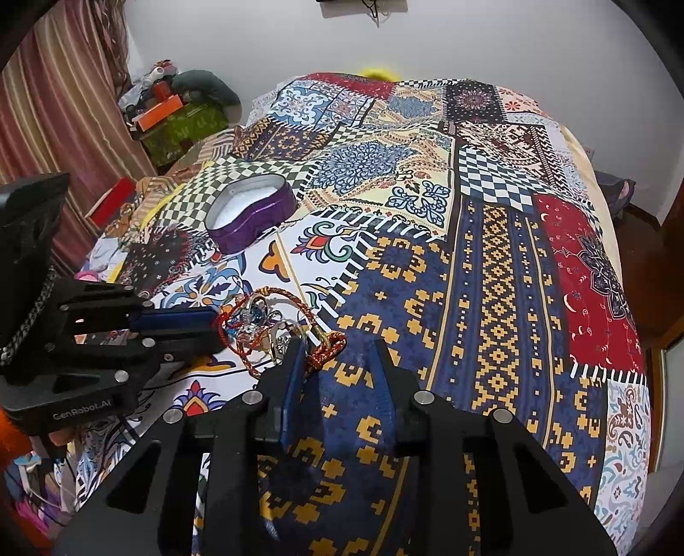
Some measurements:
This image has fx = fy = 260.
The range from the camera to the point at (x=150, y=365) is 101 millimeters.
The straight-line distance between the point at (x=467, y=400) and the point at (x=150, y=365) is 155 millimeters.
The additional distance from the camera to the point at (x=481, y=338), beyond the point at (x=455, y=419), is 68 millimeters.
The distance between the lens and the point at (x=467, y=400) is 108 millimeters.
Going straight from the point at (x=481, y=338) to the point at (x=455, y=419) covers 84 millimeters.
